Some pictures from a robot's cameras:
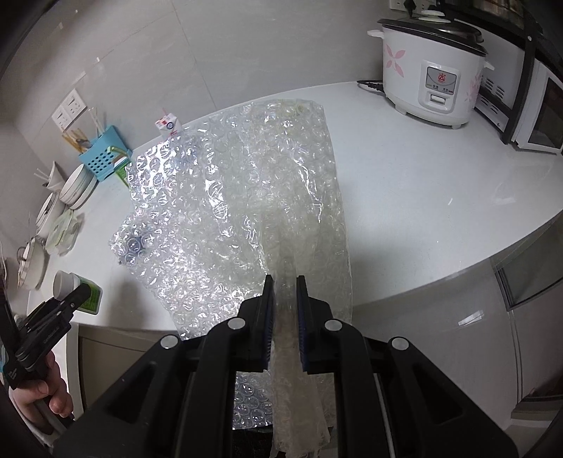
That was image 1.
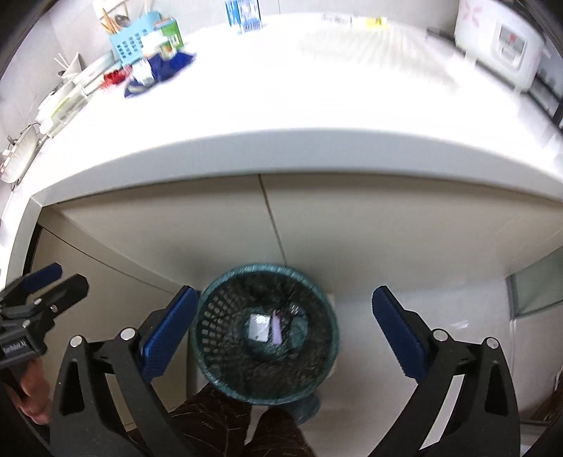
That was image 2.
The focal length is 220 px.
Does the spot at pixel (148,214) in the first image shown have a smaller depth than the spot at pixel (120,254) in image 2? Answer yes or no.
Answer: yes
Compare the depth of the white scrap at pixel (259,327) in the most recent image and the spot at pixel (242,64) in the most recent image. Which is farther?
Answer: white scrap at pixel (259,327) in the most recent image
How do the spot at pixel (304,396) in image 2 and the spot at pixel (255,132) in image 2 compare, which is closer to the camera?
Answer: spot at pixel (255,132) in image 2
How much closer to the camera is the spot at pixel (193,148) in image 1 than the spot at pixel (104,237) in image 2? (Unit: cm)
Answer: 16.0
